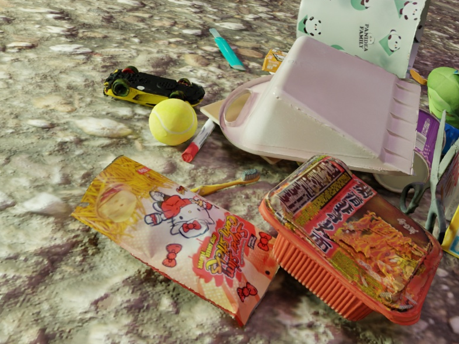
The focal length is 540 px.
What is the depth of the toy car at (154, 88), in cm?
83.7
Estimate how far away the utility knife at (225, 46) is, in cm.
111.2
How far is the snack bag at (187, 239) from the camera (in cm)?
55.9
